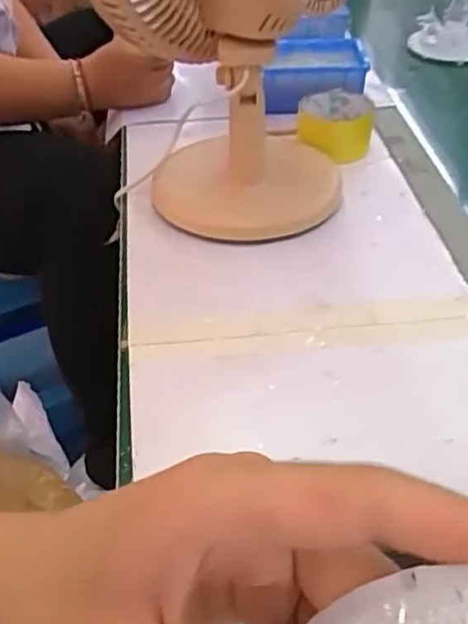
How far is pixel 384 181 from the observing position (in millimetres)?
725

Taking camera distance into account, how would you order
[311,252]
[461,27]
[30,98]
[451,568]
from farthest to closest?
[461,27] → [30,98] → [311,252] → [451,568]

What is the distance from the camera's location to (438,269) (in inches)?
23.97

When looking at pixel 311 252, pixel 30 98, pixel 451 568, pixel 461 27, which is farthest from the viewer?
pixel 461 27

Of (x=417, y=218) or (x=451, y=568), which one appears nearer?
(x=451, y=568)

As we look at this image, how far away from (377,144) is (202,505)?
2.285 feet

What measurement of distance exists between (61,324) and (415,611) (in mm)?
1039

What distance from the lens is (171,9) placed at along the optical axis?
2.019 feet

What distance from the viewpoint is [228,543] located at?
0.14m

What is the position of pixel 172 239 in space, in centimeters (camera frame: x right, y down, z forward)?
(-5.9, -6.3, 65.4)

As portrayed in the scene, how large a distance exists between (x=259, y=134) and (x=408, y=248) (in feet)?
0.58

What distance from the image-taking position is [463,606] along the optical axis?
130 mm

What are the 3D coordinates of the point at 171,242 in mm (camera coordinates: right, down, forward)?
(-60, -60, 654)

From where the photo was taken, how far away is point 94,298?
3.522 feet

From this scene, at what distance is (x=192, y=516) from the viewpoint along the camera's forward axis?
0.476 ft

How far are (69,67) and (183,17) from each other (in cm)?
28.5

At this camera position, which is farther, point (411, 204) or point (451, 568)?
point (411, 204)

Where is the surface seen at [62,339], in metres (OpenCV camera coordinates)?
(-0.296, 0.056, 1.137)

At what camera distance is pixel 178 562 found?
0.473 feet

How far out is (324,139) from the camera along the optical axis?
75.3 cm

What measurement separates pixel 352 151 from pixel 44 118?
398 millimetres

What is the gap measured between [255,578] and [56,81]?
31.73 inches
